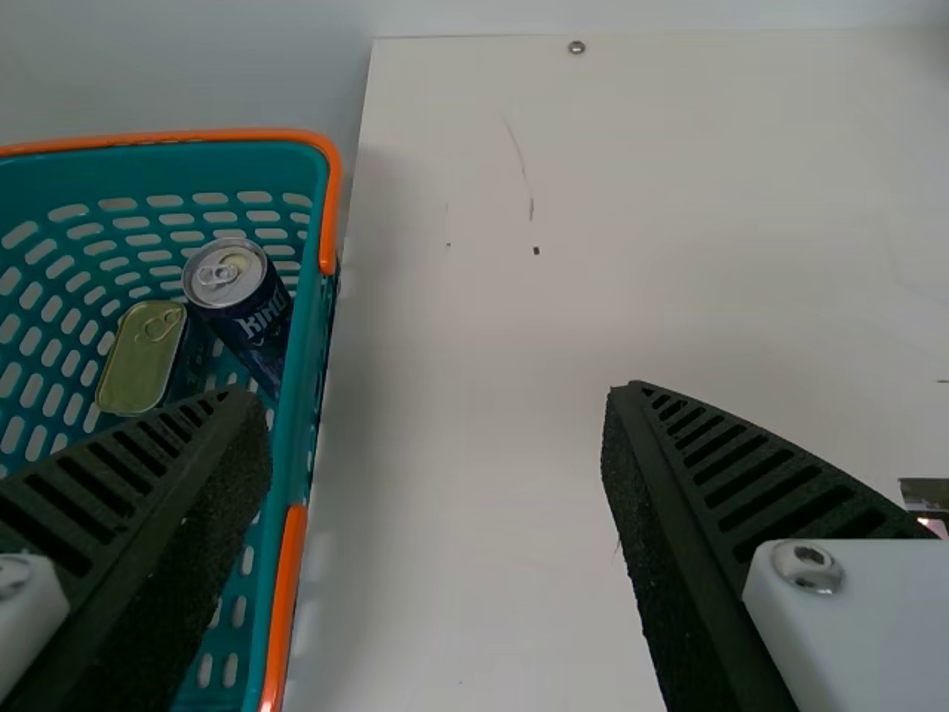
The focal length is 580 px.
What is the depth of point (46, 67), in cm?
51.1
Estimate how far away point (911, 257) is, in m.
0.371
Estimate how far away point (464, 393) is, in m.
0.338
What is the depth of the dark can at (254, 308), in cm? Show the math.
Actual size ≈ 5.3 cm
Endpoints: (220, 337), (283, 285)
Apparent size = √((283 − 220)² + (337 − 285)²) = 82 px
Depth = focal length × actual size / apparent size = 580 × 5.3 / 82 = 37.5 cm
